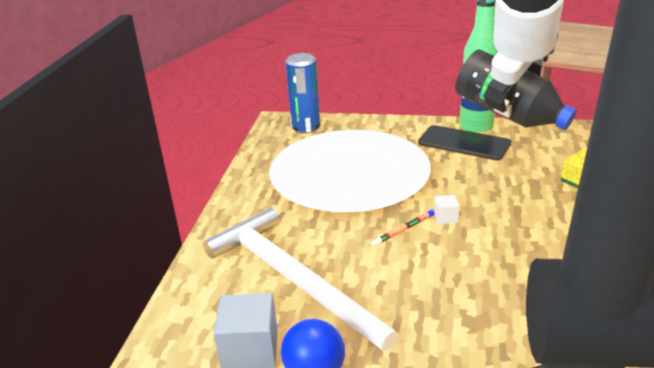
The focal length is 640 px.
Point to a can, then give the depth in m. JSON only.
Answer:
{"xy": [303, 92], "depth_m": 1.101}

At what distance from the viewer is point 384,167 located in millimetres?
1023

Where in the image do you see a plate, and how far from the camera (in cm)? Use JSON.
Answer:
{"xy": [349, 170], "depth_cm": 102.0}

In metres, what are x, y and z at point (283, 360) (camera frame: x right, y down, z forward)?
(-0.044, 0.179, 0.642)

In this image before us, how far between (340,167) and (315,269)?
25.3 centimetres

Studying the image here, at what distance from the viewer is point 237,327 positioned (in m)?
0.655

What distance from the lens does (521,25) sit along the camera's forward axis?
71.4 centimetres

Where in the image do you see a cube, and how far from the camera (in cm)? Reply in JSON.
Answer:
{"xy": [446, 209], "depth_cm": 87.8}

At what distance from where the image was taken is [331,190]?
97.3 cm

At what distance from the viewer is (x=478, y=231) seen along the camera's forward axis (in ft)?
2.859

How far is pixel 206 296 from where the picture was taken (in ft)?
2.580

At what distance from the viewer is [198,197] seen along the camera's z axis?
242.0 centimetres

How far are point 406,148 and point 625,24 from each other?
2.253 ft

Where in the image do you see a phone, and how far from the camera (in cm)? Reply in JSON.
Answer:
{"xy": [465, 142], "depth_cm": 107.0}

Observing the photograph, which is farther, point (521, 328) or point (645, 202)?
point (521, 328)

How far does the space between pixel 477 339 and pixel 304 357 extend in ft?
0.674

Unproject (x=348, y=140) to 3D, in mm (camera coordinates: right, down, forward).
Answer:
(36, -75, 1093)

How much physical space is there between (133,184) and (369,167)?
19.06 inches

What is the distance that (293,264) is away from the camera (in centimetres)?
79.0
